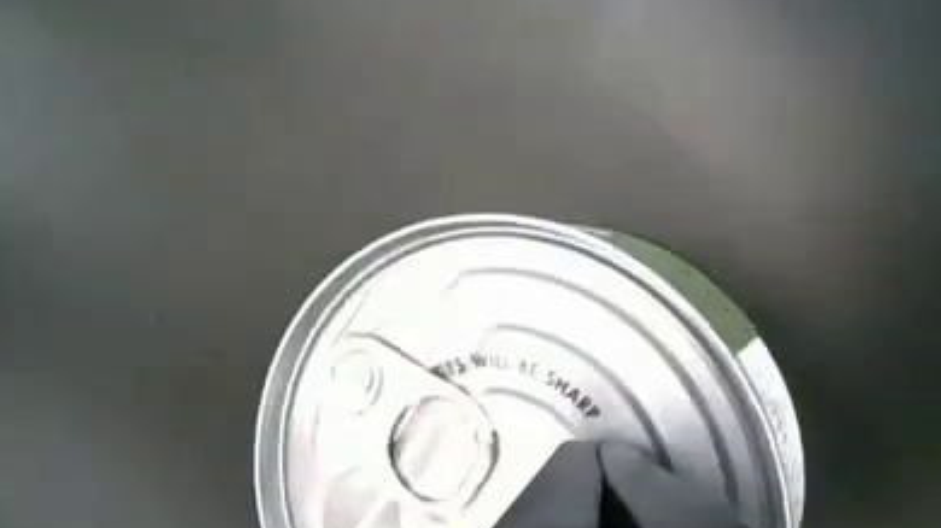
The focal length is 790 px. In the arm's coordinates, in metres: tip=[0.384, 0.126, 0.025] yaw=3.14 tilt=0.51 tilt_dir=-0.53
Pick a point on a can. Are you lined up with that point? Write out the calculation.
Can: at (507, 336)
Going straight down, the gripper lands at: (670, 425)
Offset right in the image ≈ -0.016 m
Offset up in the image ≈ 0.018 m
Image right, in the arm's axes = (cos(yaw), sin(yaw)) = (cos(3.14), sin(3.14)) = (-1.000, 0.002)
Image up, in the arm's axes = (-sin(yaw), cos(yaw)) = (-0.002, -1.000)
Move = offset right · image right + offset up · image up = -0.016 · (-1.000, 0.002) + 0.018 · (-0.002, -1.000) = (0.016, -0.018) m
Goal = tip + move = (0.384, 0.126) + (0.016, -0.018) = (0.400, 0.108) m
Length of the move = √(0.016² + (-0.018)²) = 0.024 m
Lined up (within 0.02 m)? 0.024 ≥ 0.02, so no
